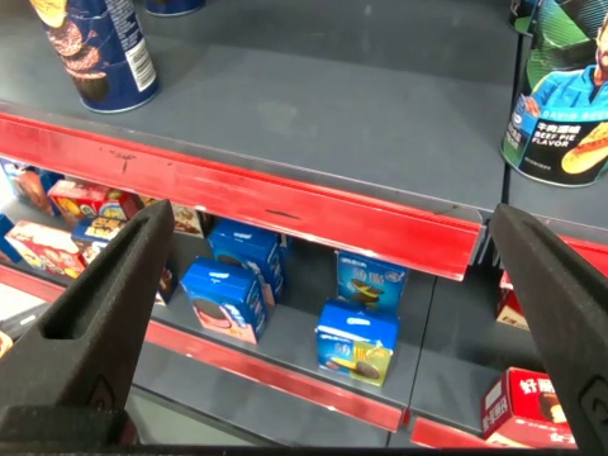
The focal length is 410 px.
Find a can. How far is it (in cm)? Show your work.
Position in the image: (98, 42)
Opposite edges: (63, 63), (138, 27)
Size in pixels = √((138 - 63)² + (63 - 27)²) = 83 px
Actual size ≈ 6.1 cm
Distance from the camera = focal length · actual size / size in pixels = 410 · 6.1 / 83 = 30.1 cm
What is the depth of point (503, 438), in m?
0.48
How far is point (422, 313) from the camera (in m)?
0.63
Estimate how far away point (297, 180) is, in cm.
28.5
